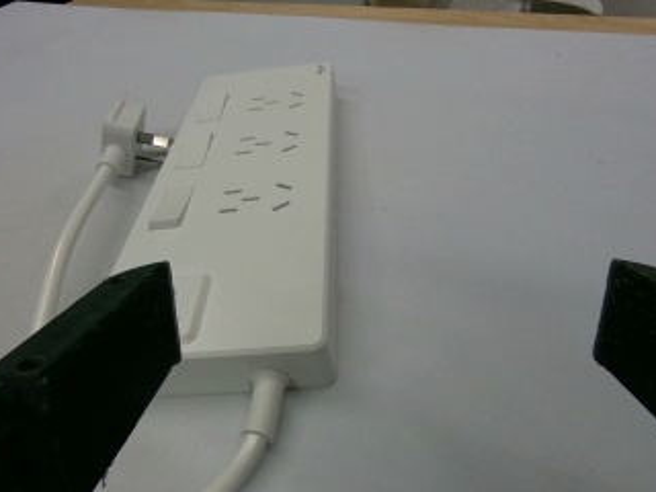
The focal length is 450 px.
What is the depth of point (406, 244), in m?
0.199
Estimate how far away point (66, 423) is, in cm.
6.1
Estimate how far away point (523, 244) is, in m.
0.191
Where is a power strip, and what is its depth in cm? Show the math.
Pixel: (236, 216)
Edge pixels: (132, 228), (333, 228)
Span in pixels = 333 - 132 = 201 px
Real span ≈ 8.6 cm
Depth = focal length × real span / span in pixels = 450 × 8.6 / 201 = 19.3 cm
